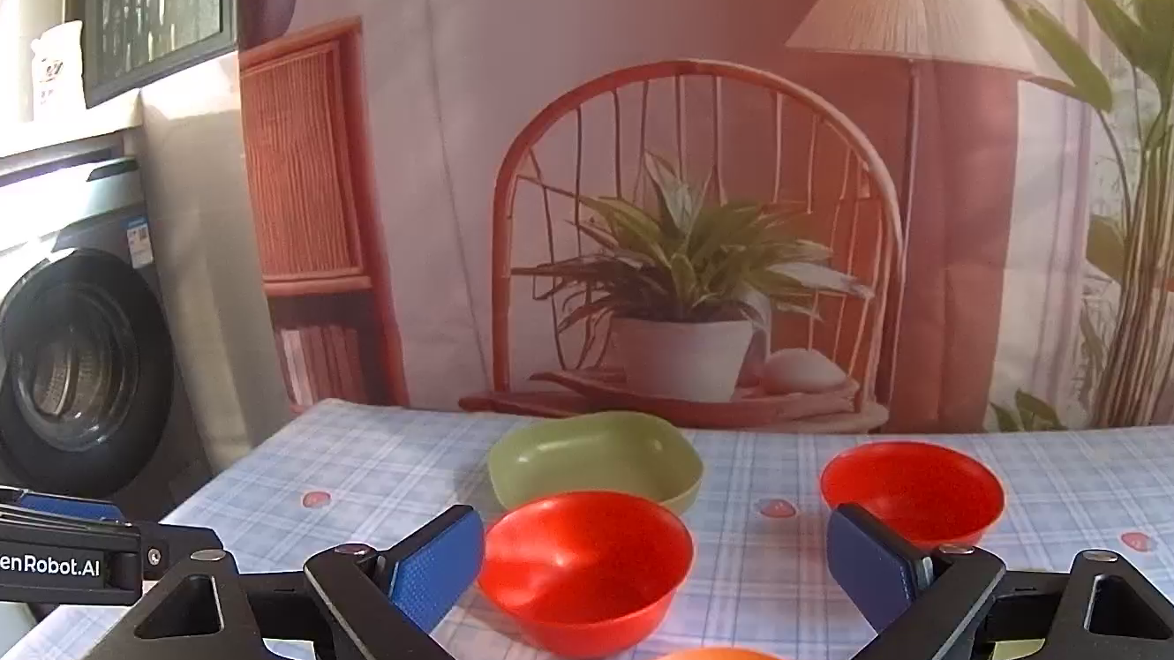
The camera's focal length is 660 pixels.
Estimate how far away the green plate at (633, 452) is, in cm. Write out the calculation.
Physical size ≈ 16.0 cm
Opposite edges: (487, 458), (702, 464)
Size in pixels = √((702 − 487)² + (464 − 458)²) = 215 px
Depth = focal length × physical size / size in pixels = 660 × 16.0 / 215 = 49.1 cm
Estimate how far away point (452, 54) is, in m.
0.595
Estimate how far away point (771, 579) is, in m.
0.386
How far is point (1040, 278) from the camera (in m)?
0.593
